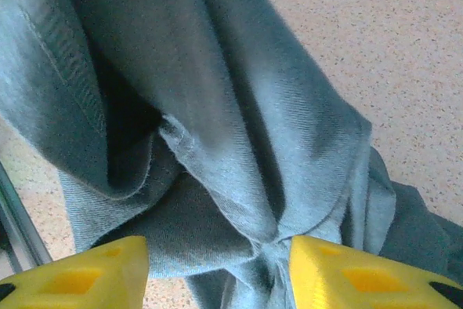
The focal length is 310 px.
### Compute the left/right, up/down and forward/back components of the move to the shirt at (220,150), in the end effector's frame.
Right: 0.001 m, then up: 0.025 m, then forward: 0.019 m.

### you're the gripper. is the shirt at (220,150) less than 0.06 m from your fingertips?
Yes.

